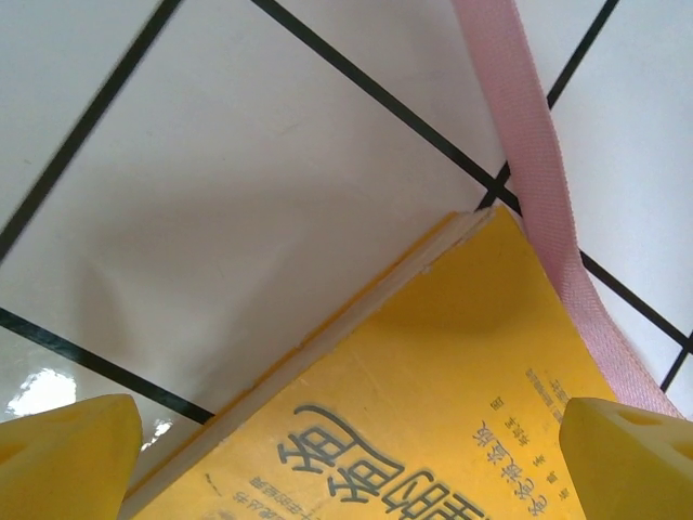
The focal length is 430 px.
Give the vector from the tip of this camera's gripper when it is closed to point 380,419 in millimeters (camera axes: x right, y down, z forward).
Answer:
(8, 6, 16)

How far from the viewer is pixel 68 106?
0.100 m

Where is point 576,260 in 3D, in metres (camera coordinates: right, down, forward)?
(0.073, -0.001, 0.134)

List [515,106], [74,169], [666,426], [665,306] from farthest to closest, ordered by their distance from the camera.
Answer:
1. [665,306]
2. [515,106]
3. [74,169]
4. [666,426]

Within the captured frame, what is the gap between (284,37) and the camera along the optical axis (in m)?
0.110

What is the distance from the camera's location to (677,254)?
0.488ft

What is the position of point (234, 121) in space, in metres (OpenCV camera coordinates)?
(-0.028, -0.036, 0.109)

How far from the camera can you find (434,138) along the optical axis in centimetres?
12.3

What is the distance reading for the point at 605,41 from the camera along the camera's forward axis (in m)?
0.133

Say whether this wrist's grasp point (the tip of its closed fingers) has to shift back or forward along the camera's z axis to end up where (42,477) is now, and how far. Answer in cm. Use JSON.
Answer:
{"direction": "back", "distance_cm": 2.8}

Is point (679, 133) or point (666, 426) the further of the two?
point (679, 133)

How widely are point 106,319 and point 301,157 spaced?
0.064 m

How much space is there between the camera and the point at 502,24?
12.5 centimetres

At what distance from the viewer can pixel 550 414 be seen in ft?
0.412

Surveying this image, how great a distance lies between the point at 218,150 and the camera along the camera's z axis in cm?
10.9

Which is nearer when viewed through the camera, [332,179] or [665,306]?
[332,179]

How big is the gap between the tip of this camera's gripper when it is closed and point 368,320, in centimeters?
2.4

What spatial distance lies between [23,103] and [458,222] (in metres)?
0.112

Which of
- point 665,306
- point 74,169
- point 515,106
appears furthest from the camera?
point 665,306

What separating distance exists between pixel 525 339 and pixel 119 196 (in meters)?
0.113

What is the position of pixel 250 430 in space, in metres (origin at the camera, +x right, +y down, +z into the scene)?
(-0.022, 0.040, 0.101)

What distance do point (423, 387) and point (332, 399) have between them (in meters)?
0.024

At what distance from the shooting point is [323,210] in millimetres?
117

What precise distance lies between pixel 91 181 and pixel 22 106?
22 mm

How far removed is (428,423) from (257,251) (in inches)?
2.53

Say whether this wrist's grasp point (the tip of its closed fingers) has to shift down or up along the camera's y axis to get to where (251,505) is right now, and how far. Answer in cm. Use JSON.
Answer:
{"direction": "down", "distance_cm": 2.5}

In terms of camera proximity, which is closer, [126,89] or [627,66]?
[126,89]
